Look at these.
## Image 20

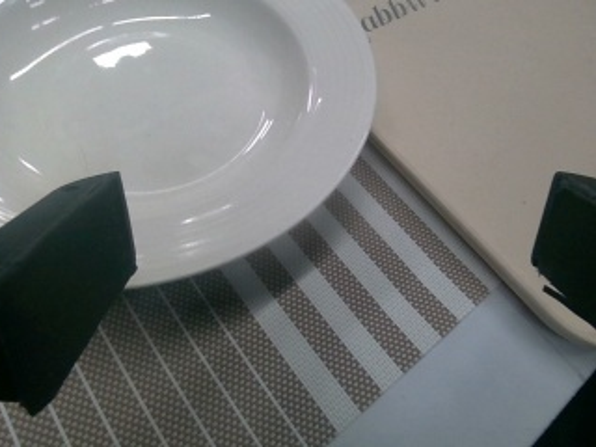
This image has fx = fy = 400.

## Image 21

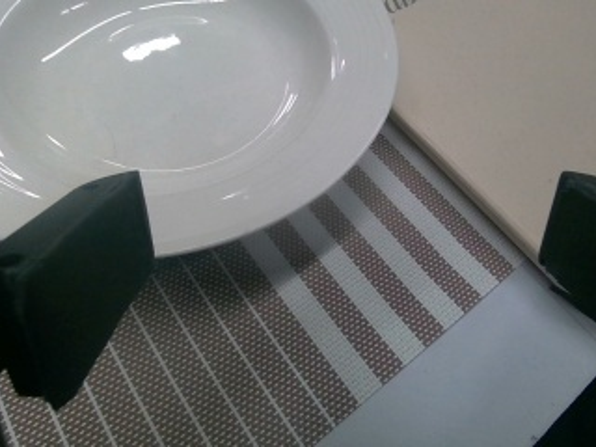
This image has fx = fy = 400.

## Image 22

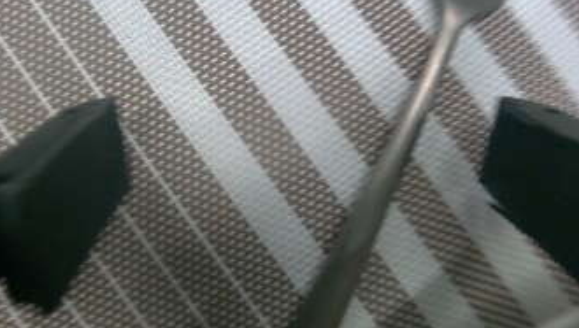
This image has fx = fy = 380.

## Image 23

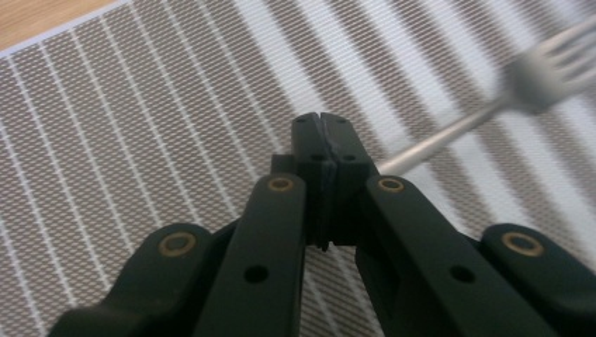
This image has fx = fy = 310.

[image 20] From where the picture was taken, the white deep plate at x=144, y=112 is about 7.9 in away.
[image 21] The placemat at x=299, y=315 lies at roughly 6.4 in from the camera.
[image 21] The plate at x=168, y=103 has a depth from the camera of 8.0 in.
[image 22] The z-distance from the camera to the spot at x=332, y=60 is 3.9 in.
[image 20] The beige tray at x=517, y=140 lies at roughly 8.7 in from the camera.
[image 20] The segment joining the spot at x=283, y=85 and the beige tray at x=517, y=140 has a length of 5.2 in.
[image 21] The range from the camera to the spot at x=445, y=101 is 8.4 in.
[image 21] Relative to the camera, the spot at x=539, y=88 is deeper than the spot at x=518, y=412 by 2.9 in.
